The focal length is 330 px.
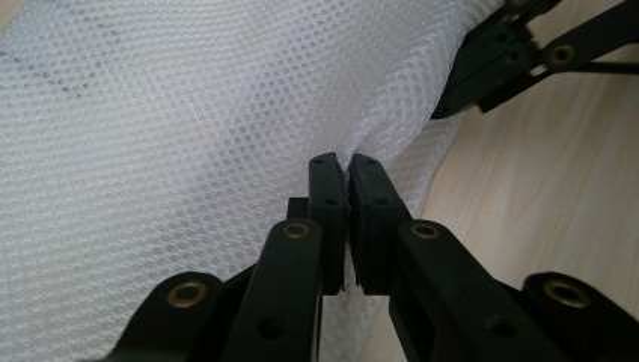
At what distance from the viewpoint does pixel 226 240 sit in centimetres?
11.4

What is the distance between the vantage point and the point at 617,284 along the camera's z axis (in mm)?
131

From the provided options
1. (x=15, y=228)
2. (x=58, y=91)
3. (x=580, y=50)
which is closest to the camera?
(x=580, y=50)

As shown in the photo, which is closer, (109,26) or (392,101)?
(392,101)

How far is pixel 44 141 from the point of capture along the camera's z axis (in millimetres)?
134

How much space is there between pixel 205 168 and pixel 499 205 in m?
0.12

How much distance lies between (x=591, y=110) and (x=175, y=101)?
186mm

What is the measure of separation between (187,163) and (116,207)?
0.03 metres

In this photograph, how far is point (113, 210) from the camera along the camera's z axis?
12.2cm

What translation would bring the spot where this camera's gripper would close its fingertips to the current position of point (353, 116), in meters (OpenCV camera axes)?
(0.002, -0.024, 0.000)

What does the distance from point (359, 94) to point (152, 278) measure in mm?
95

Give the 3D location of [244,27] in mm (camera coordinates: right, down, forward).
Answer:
(-34, -70, 148)

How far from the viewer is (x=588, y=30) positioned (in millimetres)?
89

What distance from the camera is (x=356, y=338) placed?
0.330ft

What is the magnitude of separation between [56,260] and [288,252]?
102mm

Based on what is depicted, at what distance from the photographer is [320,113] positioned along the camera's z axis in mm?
127

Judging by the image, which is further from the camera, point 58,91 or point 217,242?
point 58,91

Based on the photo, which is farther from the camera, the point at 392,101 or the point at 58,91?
the point at 58,91

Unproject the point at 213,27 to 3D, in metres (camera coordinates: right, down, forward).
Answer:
(-0.049, -0.071, 0.150)

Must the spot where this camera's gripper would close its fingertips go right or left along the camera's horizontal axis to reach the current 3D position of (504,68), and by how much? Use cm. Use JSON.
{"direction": "right", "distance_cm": 4.8}

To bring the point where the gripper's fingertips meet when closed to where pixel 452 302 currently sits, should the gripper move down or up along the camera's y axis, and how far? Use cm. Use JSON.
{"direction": "down", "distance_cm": 1.8}

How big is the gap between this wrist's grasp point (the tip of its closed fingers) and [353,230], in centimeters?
2.6

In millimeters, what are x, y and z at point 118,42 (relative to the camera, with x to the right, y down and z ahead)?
(-89, -61, 144)

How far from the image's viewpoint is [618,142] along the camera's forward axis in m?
0.15

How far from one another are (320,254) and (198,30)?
0.427 feet

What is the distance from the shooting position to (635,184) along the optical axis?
14.2cm

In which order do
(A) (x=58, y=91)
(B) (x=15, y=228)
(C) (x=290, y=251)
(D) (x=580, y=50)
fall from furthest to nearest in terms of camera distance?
(A) (x=58, y=91)
(B) (x=15, y=228)
(D) (x=580, y=50)
(C) (x=290, y=251)
